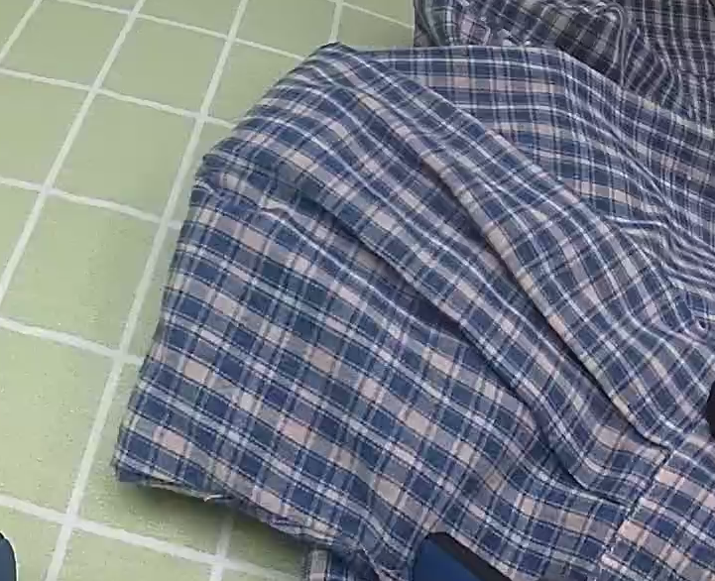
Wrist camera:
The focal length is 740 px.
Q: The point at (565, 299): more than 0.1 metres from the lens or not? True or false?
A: True
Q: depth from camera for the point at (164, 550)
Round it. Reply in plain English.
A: It's about 0.17 metres away.
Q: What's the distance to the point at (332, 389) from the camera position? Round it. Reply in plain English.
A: Close to 0.17 metres.
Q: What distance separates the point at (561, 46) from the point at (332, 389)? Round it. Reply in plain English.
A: It's about 0.17 metres.
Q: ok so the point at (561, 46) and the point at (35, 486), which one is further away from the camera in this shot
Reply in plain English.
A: Farther: the point at (561, 46)
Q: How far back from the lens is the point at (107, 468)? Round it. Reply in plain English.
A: The depth is 0.17 metres.
